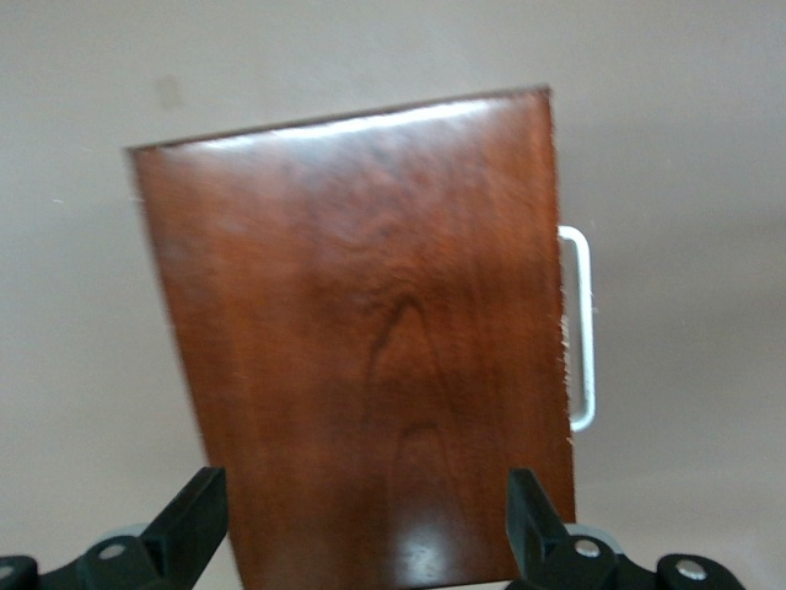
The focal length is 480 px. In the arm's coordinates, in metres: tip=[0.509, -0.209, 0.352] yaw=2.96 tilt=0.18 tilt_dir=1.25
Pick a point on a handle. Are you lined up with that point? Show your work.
Handle: pixel (587, 411)
Spot straight below the gripper: (386, 334)
Gap right in the image ~ 0.218 m
Gap up in the image ~ -0.167 m
Image right, in the arm's axes = (cos(yaw), sin(yaw)) = (cos(2.96), sin(2.96)) = (-0.984, 0.181)
Image up, in the arm's axes = (-sin(yaw), cos(yaw)) = (-0.181, -0.984)
Move = gap right * image right + gap up * image up = 0.218 * (-0.984, 0.181) + (-0.167) * (-0.181, -0.984) = (-0.184, 0.204) m
New position = tip + move = (0.509, -0.209) + (-0.184, 0.204) = (0.325, -0.005) m
Distance to move = sqrt((-0.184)**2 + 0.204**2) = 0.275 m
Lined up (within 0.02 m)? 0.275 >= 0.02, so no
